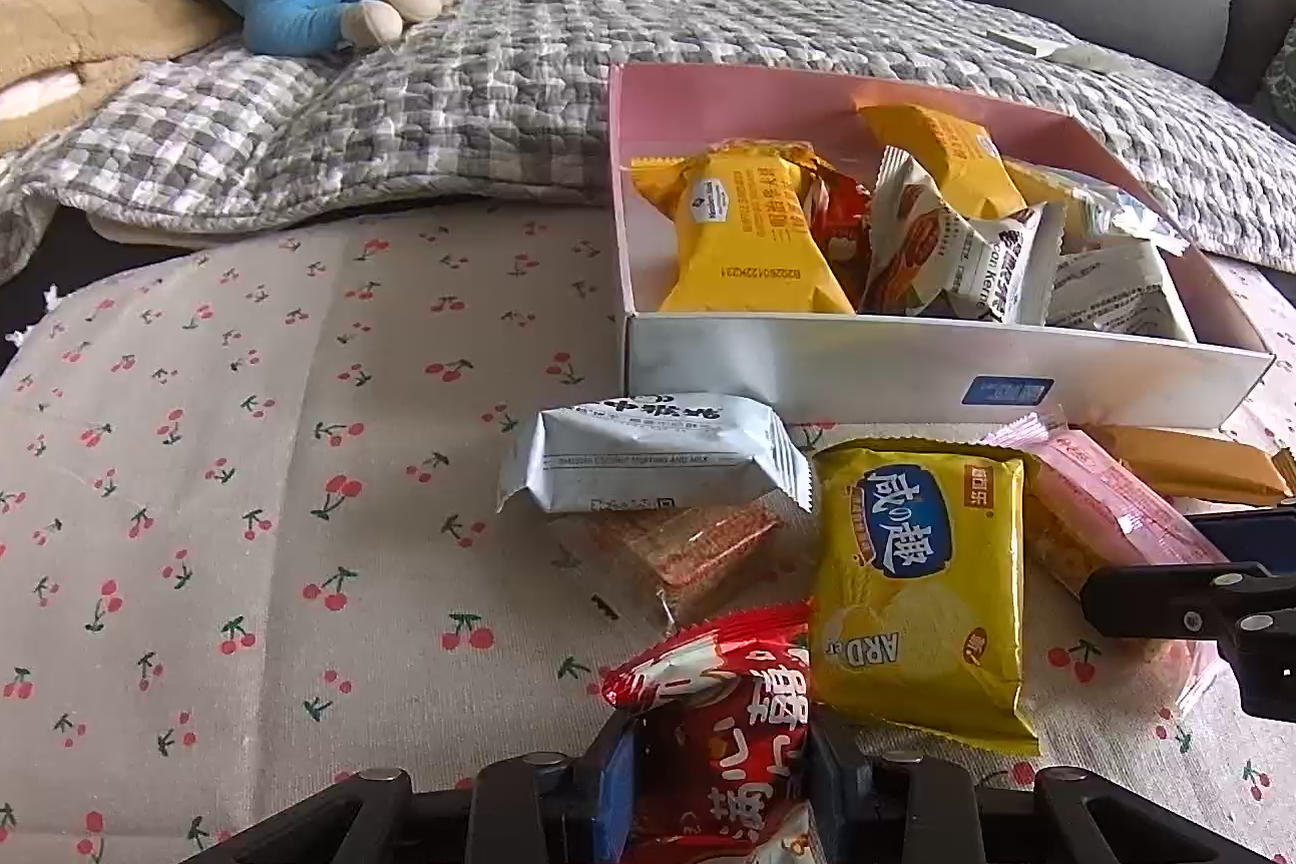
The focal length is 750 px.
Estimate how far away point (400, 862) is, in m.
0.079
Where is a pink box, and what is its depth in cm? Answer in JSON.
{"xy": [814, 366], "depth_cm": 21.8}
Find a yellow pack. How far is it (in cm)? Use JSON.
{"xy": [919, 573], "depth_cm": 17.4}
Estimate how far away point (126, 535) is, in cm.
18.7
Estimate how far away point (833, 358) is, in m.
0.216
